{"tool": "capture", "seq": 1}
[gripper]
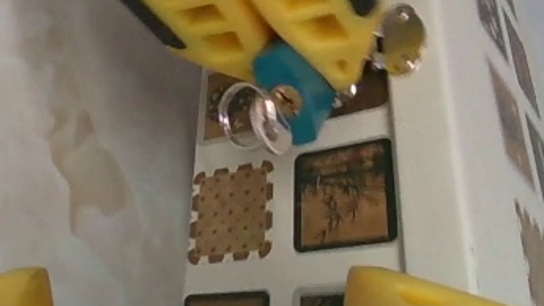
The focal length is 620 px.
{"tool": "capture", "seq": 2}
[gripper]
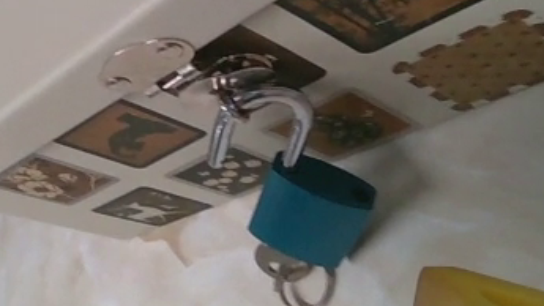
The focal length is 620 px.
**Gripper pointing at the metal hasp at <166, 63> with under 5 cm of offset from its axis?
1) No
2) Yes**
2

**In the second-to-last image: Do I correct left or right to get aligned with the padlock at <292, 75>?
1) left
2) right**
2

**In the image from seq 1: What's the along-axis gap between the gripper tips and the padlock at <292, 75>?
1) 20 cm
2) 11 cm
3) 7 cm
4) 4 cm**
3

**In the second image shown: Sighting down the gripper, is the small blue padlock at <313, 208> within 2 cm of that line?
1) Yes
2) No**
2

